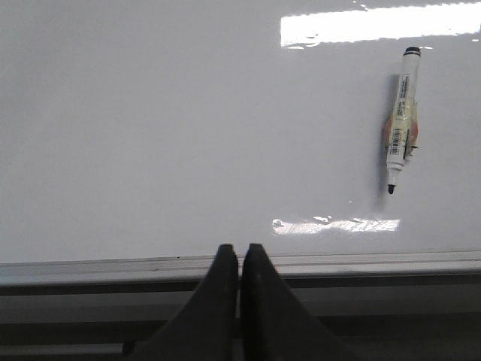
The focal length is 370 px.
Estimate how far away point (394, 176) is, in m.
0.32
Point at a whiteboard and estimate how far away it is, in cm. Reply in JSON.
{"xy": [173, 128], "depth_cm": 35.2}
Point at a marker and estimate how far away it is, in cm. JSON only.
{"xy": [401, 125], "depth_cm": 32.5}
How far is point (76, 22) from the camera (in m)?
0.38
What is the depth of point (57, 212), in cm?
33.3
